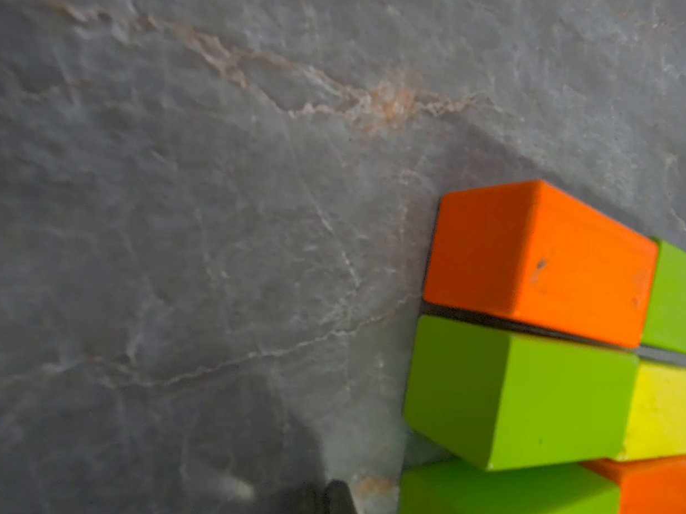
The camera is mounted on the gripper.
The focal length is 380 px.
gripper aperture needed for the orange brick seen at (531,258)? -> For the orange brick seen at (531,258), the width is 0.029 m.
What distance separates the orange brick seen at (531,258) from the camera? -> From the look of it, the orange brick seen at (531,258) is 0.083 m from the camera.
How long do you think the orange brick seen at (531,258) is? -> Taking its longest dimension, the orange brick seen at (531,258) measures about 0.063 m.
